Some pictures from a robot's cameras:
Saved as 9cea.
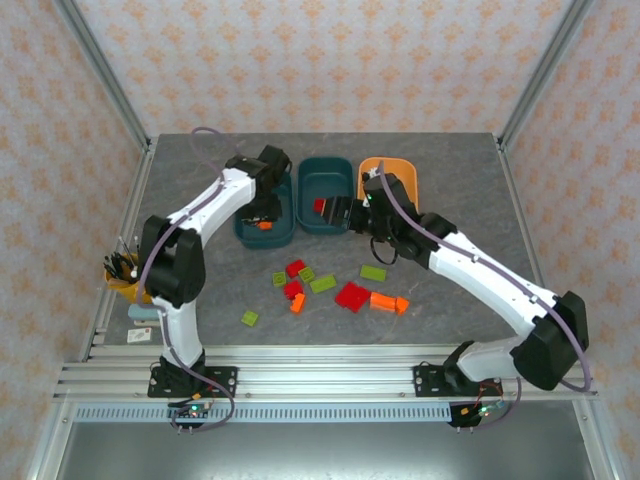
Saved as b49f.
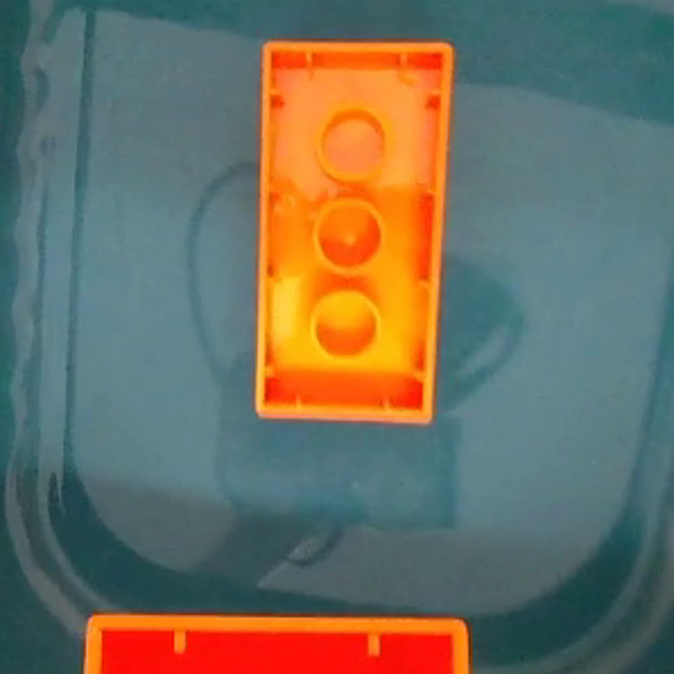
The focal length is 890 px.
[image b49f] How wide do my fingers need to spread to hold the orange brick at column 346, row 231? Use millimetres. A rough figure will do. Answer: 32mm
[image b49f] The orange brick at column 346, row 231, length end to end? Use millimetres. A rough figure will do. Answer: I make the orange brick at column 346, row 231 about 64mm.
